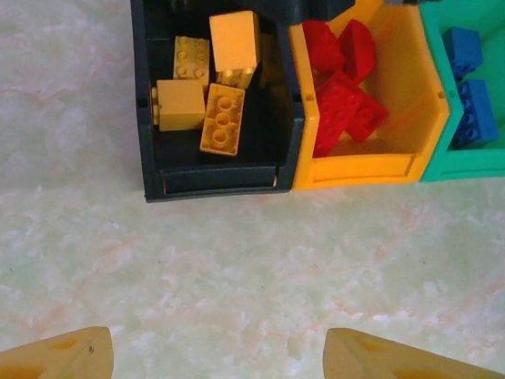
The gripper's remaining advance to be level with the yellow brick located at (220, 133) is 236 mm.
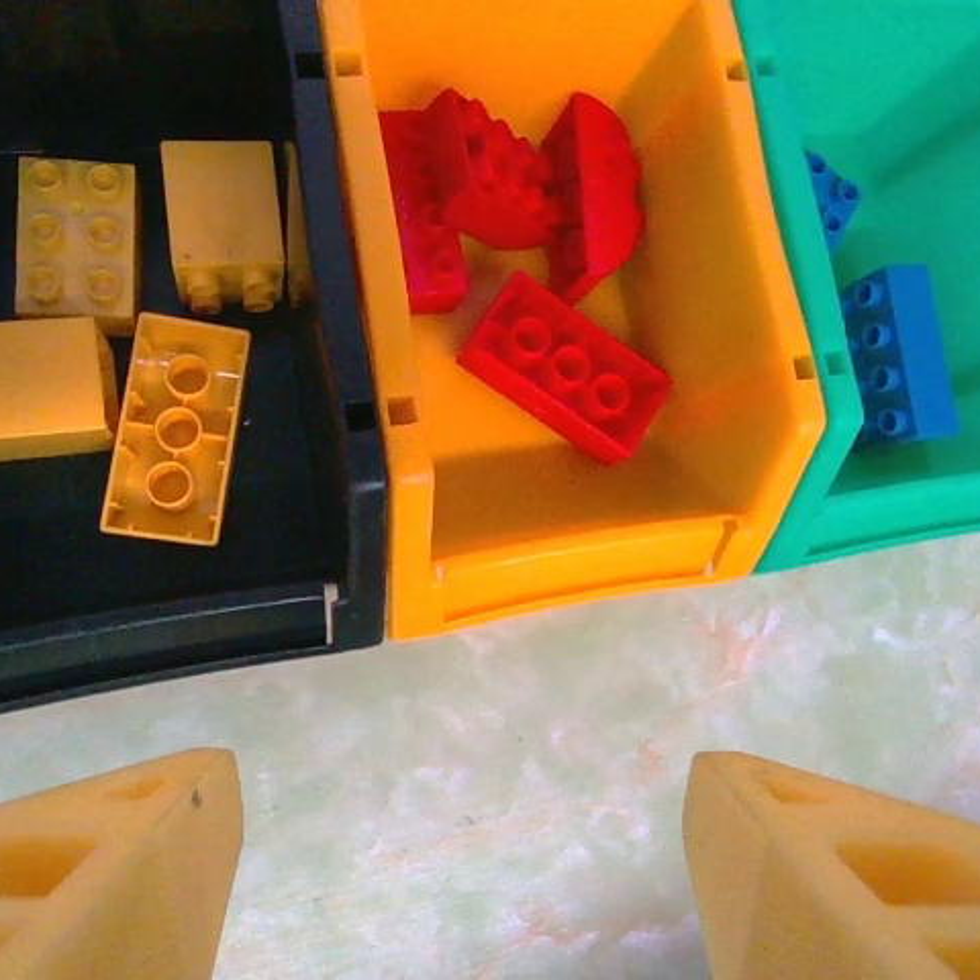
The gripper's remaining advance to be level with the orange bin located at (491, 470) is 172 mm.
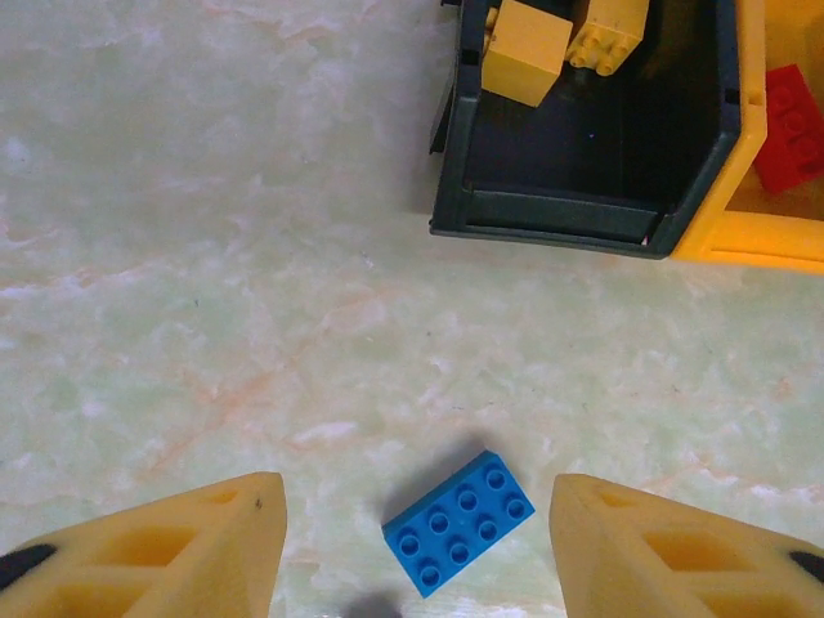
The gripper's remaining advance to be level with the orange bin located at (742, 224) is 163 mm.
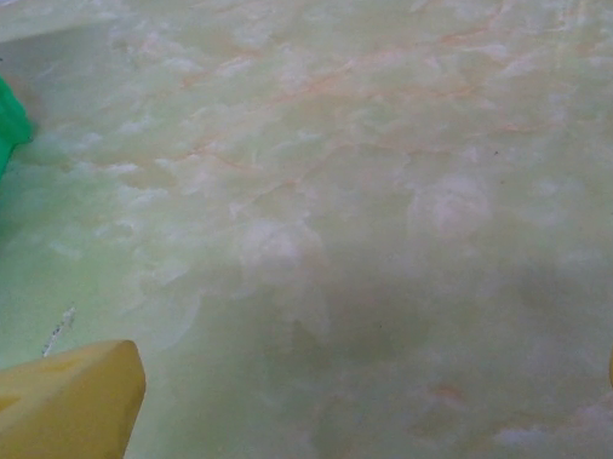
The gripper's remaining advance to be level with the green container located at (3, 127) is 151 mm.
